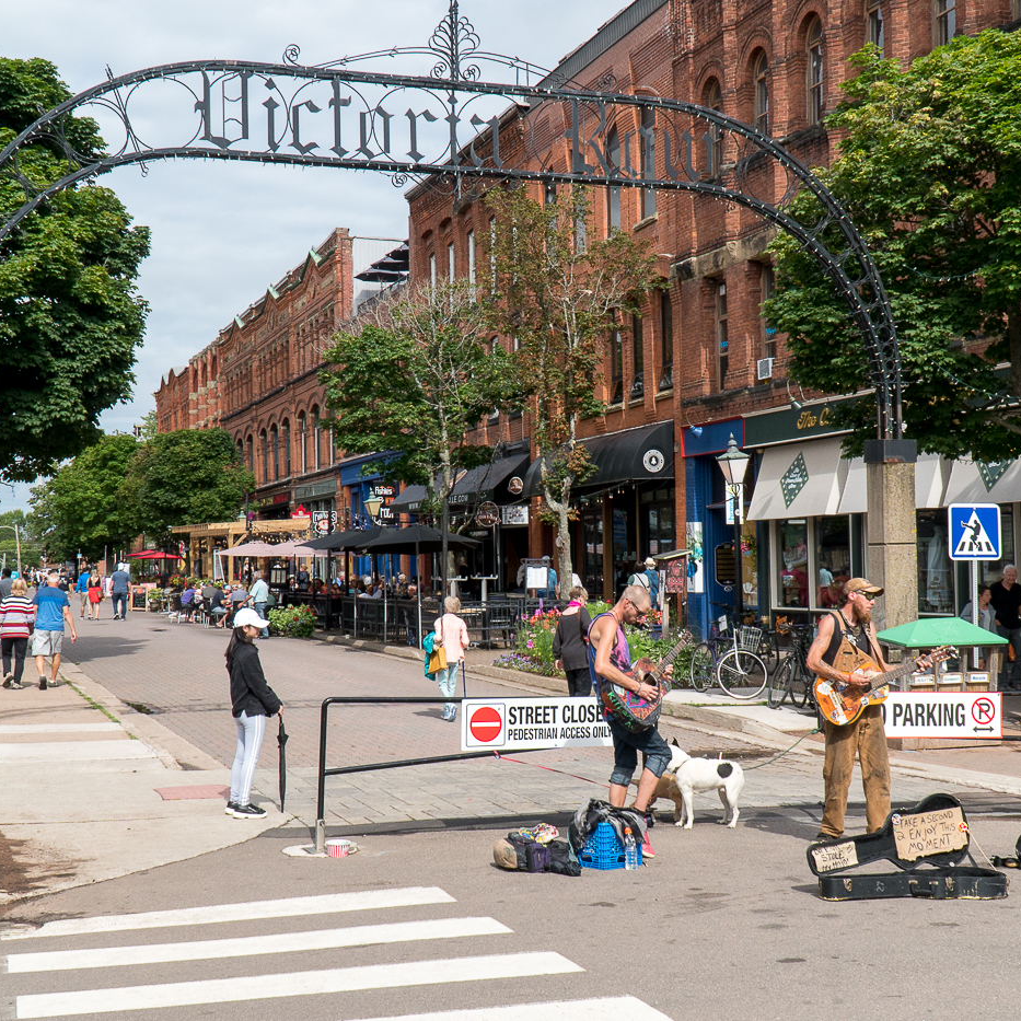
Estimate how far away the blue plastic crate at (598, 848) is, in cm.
849.2
